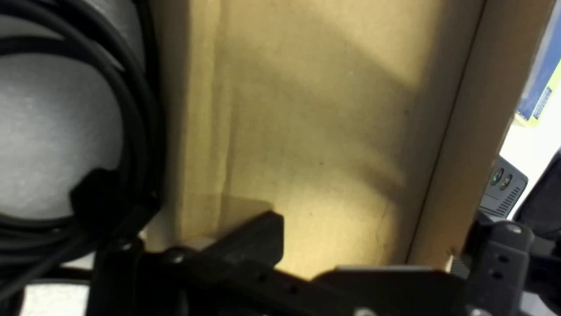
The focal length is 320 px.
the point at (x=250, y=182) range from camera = 0.13 m.
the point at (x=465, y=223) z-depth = 0.13 m.
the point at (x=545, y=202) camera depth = 0.51 m.
